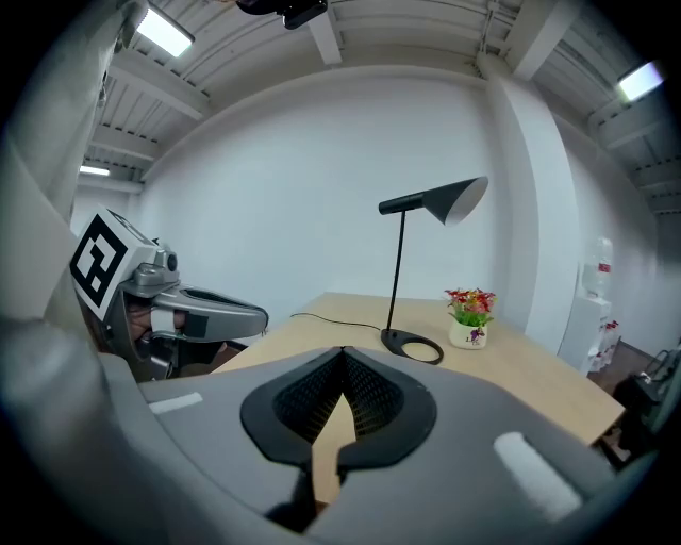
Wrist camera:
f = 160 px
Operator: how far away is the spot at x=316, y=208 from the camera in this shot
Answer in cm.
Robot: Approximately 102.1 cm
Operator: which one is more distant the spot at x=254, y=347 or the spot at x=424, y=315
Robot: The spot at x=424, y=315
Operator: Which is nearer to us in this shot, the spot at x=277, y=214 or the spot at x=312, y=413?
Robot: The spot at x=312, y=413
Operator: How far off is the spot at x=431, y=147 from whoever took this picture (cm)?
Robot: Approximately 81.8 cm
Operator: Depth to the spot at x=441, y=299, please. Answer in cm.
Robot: Approximately 90.5 cm
